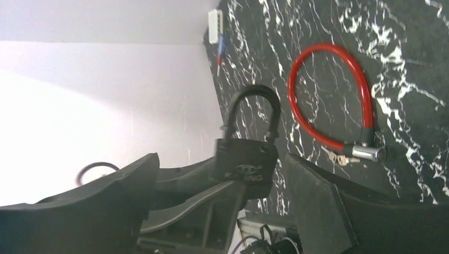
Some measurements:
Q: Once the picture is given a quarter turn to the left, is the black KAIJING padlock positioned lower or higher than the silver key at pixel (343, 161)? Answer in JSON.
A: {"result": "lower"}
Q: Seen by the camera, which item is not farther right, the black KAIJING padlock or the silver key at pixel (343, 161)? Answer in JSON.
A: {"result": "the black KAIJING padlock"}
